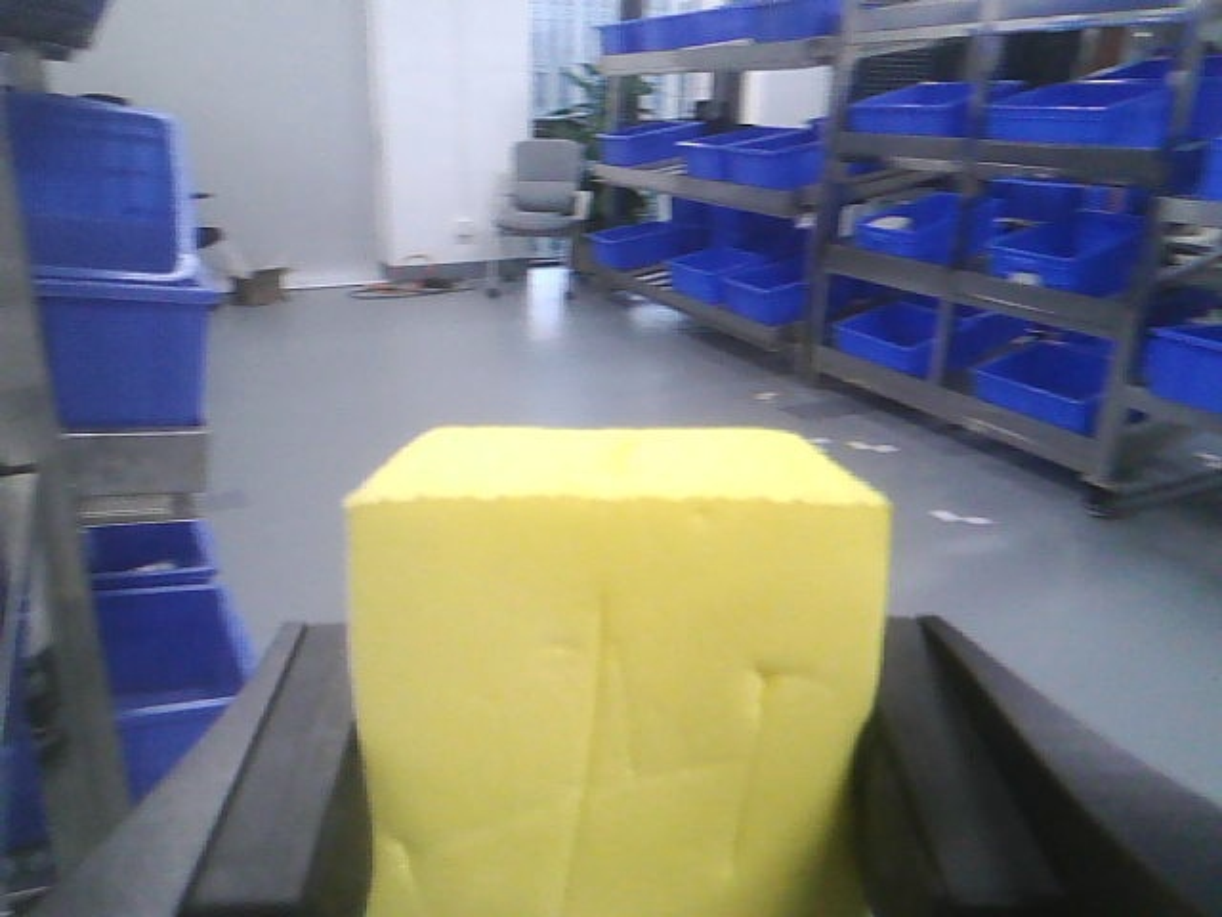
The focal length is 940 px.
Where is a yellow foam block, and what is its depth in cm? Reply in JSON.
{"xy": [615, 669], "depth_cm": 8.6}
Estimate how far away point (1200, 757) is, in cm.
155.3
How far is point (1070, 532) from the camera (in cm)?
230.1
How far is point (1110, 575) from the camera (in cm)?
210.3
